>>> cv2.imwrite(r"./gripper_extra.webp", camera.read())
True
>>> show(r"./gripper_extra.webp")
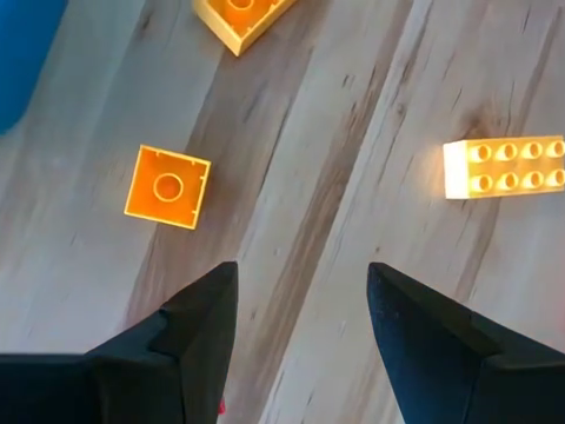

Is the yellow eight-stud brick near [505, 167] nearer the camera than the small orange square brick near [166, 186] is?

No.

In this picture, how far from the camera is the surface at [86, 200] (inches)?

7.4 inches.

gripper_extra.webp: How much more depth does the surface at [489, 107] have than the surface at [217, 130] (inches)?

1.3 inches.

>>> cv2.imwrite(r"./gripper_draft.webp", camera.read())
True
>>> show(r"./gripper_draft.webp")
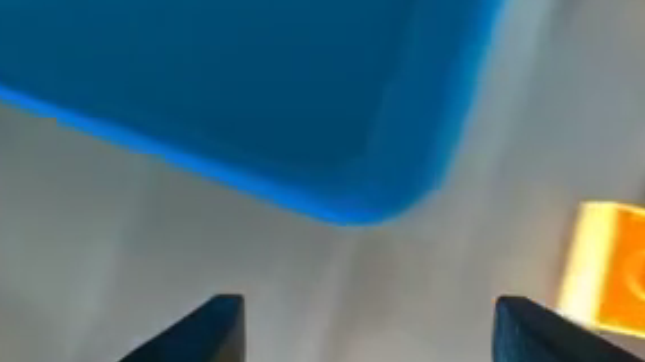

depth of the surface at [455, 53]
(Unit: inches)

6.3 inches.

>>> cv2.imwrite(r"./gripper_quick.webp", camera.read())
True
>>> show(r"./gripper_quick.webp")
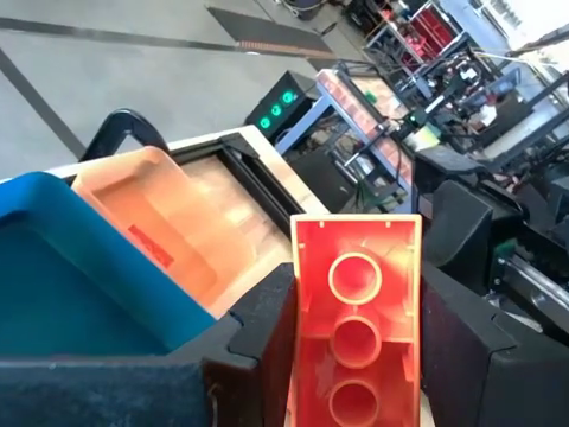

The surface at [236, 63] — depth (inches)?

137.8 inches.

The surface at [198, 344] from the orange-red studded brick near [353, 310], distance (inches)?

1.8 inches.

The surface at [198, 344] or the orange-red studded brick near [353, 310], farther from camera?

The orange-red studded brick near [353, 310].

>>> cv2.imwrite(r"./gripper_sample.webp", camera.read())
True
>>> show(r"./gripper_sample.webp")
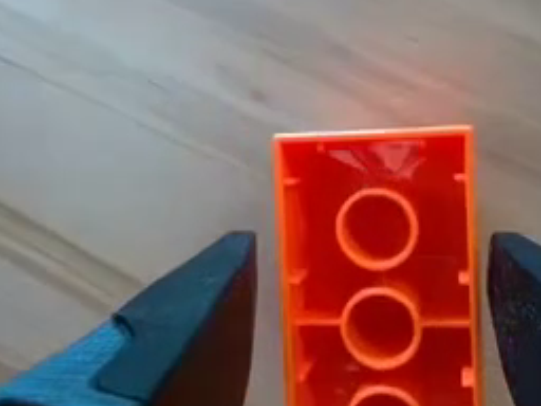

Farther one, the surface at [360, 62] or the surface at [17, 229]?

The surface at [17, 229].

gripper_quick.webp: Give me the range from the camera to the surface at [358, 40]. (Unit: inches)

206.2 inches.

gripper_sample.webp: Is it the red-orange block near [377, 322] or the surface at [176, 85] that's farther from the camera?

The surface at [176, 85].

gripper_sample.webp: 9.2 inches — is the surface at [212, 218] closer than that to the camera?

Yes.

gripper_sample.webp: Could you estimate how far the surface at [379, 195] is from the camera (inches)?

4.4 inches.

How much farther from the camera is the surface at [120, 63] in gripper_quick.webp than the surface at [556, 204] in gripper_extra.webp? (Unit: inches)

83.6 inches.

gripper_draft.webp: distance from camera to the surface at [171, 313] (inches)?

8.0 inches.

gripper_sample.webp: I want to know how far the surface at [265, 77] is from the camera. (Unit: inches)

5.3 inches.

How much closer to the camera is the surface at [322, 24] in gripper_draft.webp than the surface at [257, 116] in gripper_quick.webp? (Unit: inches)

98.8 inches.

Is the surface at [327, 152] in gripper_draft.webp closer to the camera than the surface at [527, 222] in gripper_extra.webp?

Yes.

